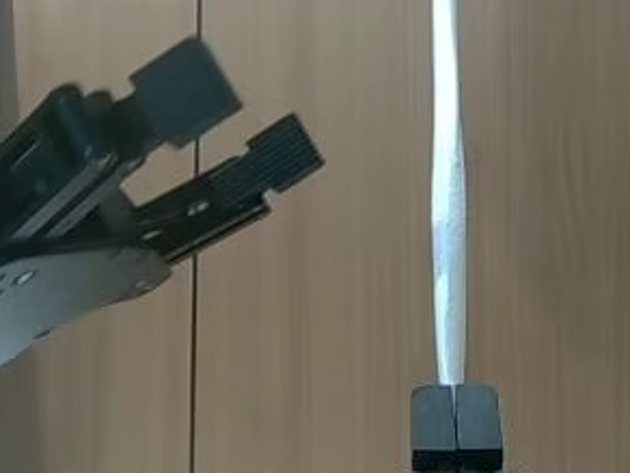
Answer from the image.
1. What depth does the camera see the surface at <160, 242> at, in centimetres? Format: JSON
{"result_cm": 27.0}
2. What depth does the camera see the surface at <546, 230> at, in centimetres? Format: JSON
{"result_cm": 45.5}
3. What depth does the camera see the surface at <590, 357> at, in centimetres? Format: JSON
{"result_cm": 43.5}
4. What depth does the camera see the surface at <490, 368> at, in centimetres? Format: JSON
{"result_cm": 48.0}
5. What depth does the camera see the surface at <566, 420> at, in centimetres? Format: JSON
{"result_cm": 44.4}
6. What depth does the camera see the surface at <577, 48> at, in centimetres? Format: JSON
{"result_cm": 44.2}
